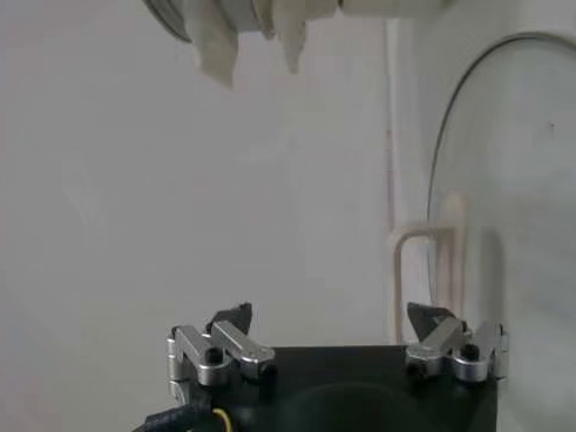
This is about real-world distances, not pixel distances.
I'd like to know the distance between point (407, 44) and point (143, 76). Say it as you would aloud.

Forty centimetres

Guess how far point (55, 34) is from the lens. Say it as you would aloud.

Sixty-one centimetres

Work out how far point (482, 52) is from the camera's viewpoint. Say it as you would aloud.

Twenty-four centimetres

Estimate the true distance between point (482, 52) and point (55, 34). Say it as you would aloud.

Sixty-three centimetres

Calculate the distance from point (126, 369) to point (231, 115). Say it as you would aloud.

Forty-six centimetres

